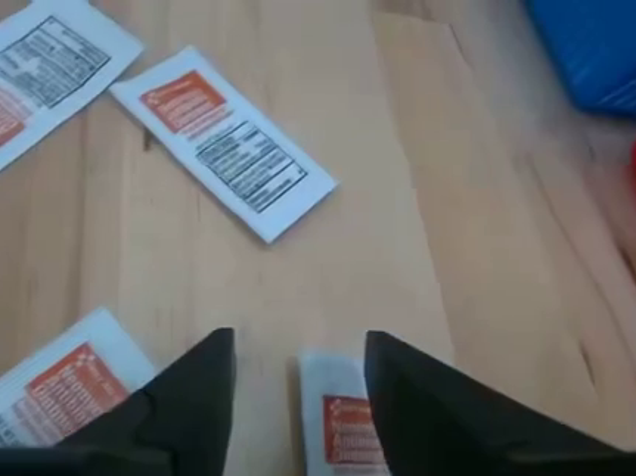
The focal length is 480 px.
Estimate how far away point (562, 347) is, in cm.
14.0
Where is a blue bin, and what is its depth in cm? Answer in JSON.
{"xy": [635, 49], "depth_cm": 16.3}
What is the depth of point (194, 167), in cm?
13.0
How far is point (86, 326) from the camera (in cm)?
10.6
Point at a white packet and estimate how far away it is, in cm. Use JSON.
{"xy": [222, 139], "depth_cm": 13.7}
